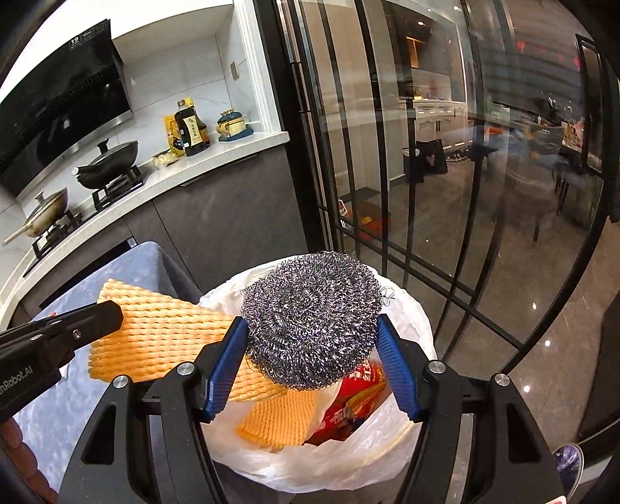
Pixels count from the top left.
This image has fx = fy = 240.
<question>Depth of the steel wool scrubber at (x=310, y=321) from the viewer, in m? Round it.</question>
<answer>0.11 metres.</answer>
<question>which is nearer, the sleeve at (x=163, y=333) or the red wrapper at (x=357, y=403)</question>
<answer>The sleeve.</answer>
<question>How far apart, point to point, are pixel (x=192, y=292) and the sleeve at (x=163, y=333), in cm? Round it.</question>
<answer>43 centimetres.</answer>
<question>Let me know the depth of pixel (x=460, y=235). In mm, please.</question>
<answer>445 millimetres.</answer>
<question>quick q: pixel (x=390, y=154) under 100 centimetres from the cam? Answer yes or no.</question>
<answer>Yes.</answer>
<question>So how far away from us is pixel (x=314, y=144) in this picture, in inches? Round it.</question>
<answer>33 inches.</answer>
